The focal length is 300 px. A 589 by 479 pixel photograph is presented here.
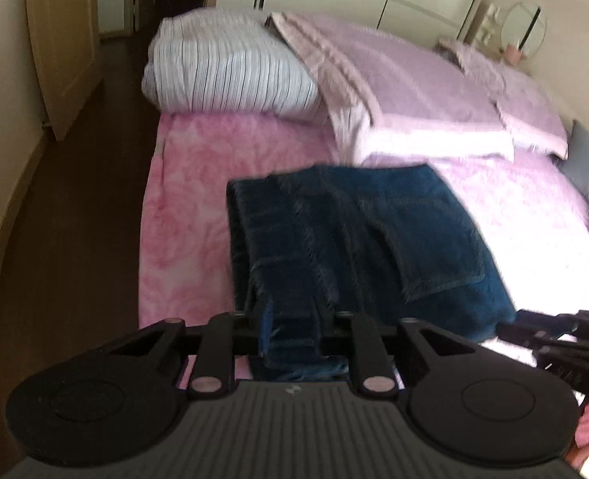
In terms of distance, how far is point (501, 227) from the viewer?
577 millimetres

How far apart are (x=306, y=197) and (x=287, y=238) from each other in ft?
0.160

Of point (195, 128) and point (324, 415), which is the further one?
point (195, 128)

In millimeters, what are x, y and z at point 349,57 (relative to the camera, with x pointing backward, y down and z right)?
(-507, -363, 111)

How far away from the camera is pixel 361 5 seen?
153.4cm

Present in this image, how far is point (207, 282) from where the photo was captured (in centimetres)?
33.7

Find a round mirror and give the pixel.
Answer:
(524, 28)

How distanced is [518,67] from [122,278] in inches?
101.89

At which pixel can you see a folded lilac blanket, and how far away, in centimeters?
(409, 86), 54.8 centimeters

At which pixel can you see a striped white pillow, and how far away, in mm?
[227, 78], 470 mm

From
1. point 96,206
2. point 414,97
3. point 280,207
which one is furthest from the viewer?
point 96,206

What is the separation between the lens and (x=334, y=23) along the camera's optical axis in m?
0.574

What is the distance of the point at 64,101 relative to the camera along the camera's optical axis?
1034 mm

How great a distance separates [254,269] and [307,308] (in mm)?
49

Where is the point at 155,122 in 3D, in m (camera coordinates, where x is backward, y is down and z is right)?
(-1.276, -0.574, -0.693)

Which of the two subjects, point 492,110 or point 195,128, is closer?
point 195,128

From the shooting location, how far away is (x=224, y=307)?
0.324 m

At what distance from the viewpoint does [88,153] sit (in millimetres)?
1090

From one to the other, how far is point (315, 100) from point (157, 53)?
322 millimetres

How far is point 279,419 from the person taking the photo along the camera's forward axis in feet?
0.167
